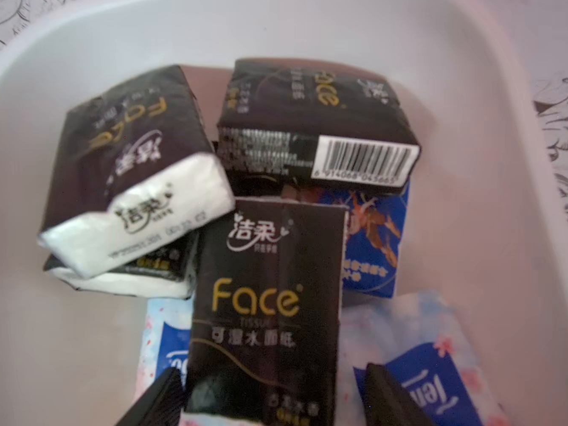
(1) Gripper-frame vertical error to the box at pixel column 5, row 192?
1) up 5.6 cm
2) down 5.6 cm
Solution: 1
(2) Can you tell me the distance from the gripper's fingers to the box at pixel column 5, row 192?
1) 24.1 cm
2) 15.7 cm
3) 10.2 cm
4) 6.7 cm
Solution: 3
